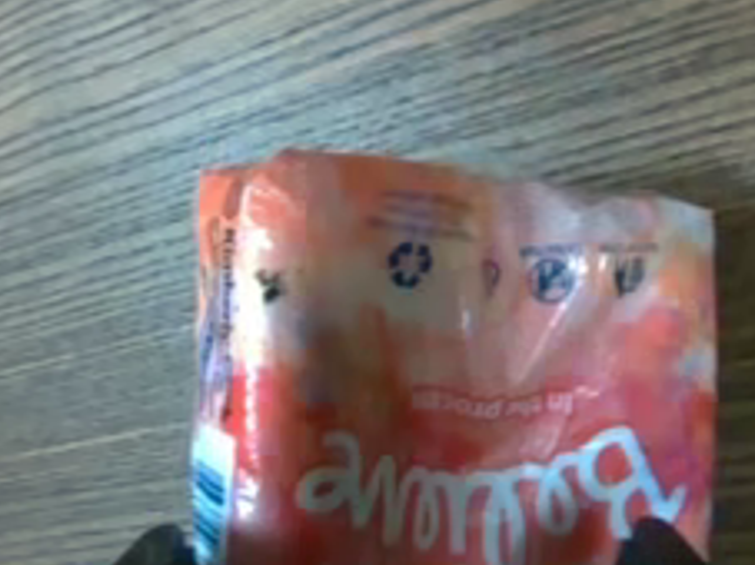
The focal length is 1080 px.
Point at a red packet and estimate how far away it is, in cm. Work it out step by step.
Location: (460, 320)
Endpoints: (194, 476), (710, 476)
Size in the image = 710 - 194 = 516 px
True size: about 5.0 cm
Depth = focal length * true size / size in the image = 1080 * 5.0 / 516 = 10.5 cm
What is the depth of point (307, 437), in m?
0.10
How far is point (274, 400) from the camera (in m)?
0.10
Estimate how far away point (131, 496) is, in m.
0.17
